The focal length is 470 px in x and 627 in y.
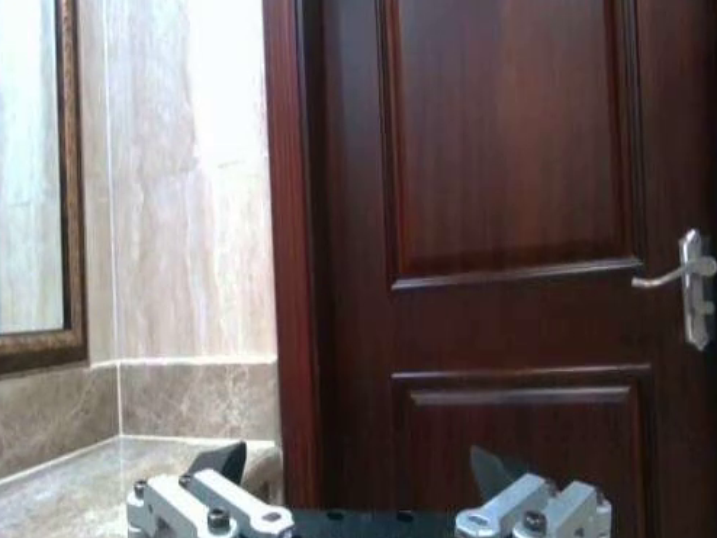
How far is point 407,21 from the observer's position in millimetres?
983

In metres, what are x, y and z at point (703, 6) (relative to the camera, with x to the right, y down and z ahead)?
(0.572, -0.326, 0.830)

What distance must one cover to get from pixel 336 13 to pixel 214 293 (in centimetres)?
51.9

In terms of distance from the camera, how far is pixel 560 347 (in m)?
0.883

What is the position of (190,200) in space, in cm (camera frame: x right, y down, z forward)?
(-37.2, -11.4, 104.0)

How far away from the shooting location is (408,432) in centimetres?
95.3

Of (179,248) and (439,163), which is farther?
(179,248)

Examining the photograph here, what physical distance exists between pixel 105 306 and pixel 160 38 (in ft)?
1.489

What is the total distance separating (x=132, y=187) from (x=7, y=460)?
494mm

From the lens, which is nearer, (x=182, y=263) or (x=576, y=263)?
(x=576, y=263)

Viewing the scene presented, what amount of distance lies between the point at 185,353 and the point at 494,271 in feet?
2.198

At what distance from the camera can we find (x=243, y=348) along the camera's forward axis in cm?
99.3

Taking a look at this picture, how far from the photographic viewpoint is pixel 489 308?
3.020 ft

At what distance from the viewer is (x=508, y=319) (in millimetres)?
910

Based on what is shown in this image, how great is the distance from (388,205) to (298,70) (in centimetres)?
27.0

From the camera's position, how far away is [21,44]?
107.2 centimetres

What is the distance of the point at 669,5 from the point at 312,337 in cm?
76.3

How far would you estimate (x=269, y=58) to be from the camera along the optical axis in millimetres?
974

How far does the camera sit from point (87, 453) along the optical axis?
84.1 centimetres

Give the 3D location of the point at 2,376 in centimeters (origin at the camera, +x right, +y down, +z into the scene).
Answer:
(-56.0, 12.6, 70.9)
